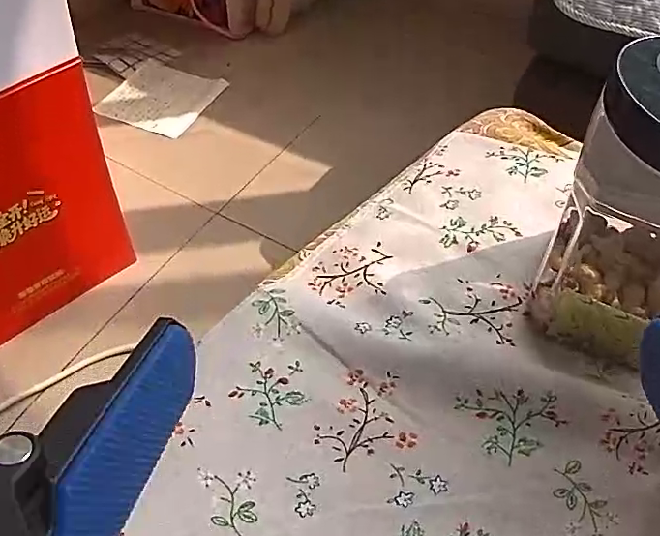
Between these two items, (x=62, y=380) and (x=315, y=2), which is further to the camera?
(x=315, y=2)

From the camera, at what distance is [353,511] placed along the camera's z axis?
0.268m

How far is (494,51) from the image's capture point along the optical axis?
3.420 ft

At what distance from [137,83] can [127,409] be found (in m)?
0.979

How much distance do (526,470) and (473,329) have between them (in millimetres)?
90

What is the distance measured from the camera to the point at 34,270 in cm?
60.4

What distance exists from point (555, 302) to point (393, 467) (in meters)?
0.124

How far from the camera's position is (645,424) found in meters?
0.275

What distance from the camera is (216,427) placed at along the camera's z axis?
29.8cm

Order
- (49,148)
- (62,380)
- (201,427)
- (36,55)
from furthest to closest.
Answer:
(62,380) > (49,148) > (36,55) > (201,427)

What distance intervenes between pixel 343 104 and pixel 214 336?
2.177 feet

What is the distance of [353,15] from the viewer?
1.122 metres

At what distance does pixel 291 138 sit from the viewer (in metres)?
0.870

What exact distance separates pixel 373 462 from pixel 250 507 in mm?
64

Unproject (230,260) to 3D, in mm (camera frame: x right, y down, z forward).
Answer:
(-120, -7, 717)

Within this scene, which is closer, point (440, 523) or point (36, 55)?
point (440, 523)

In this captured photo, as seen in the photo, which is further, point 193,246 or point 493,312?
point 193,246

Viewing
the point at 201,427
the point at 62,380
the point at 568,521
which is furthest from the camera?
the point at 62,380

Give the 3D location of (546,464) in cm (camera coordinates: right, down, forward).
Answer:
(10.5, 10.3, 27.8)

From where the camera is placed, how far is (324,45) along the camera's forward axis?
104.5 cm

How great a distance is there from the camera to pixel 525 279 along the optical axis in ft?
1.153

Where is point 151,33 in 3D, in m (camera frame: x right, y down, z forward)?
(-0.367, -0.446, 1.084)

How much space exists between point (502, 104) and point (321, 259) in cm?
66.5
